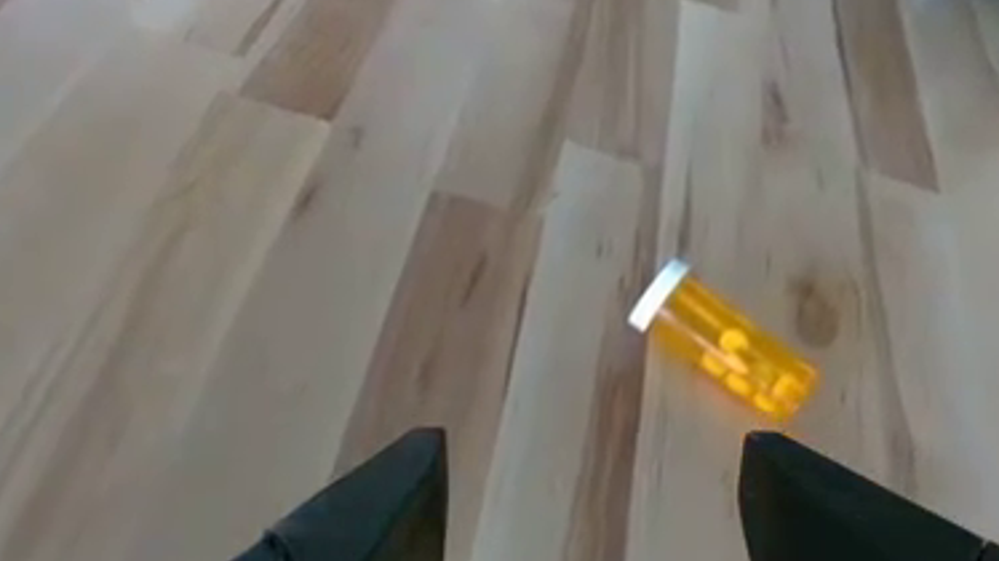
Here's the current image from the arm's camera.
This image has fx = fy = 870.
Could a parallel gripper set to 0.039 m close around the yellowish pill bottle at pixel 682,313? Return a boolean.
true
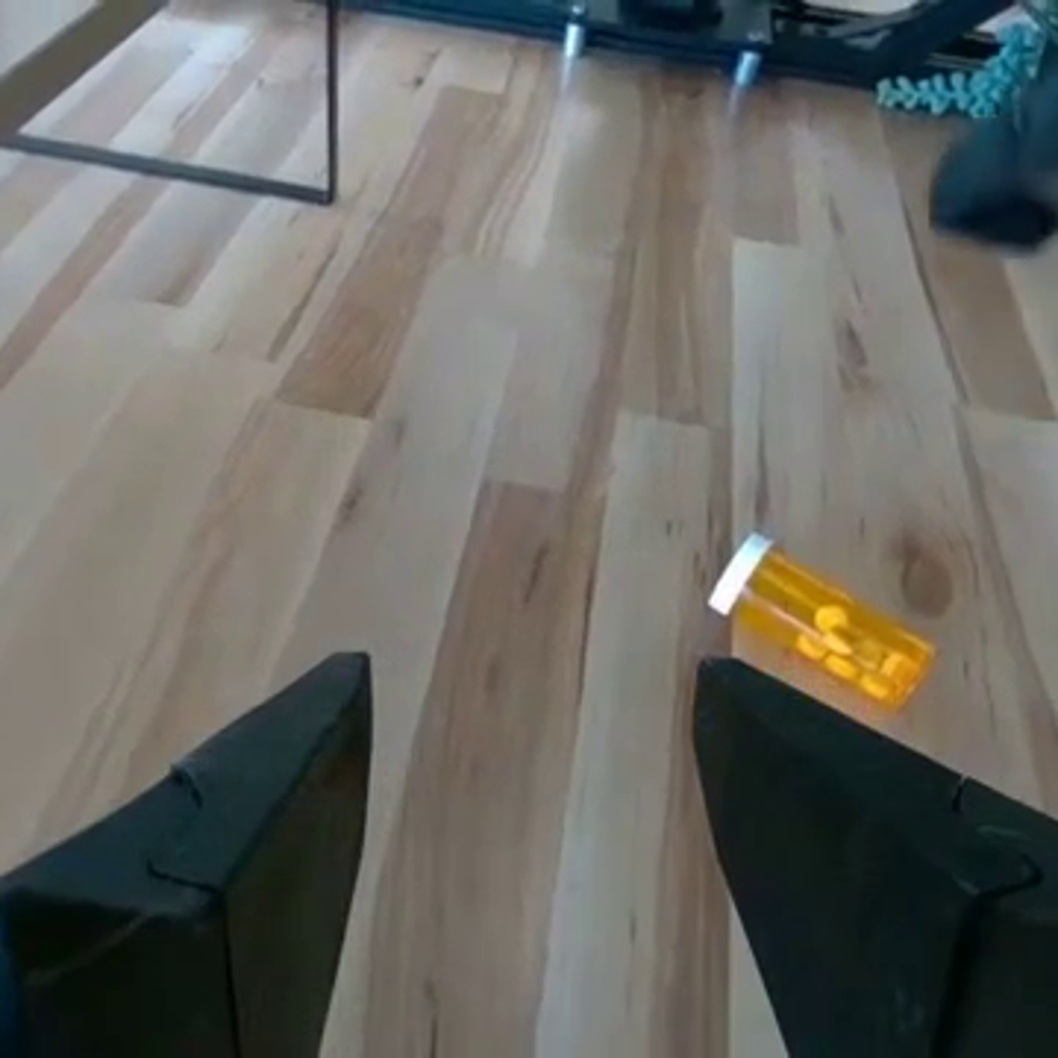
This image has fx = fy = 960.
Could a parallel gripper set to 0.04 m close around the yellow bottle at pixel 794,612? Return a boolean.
true
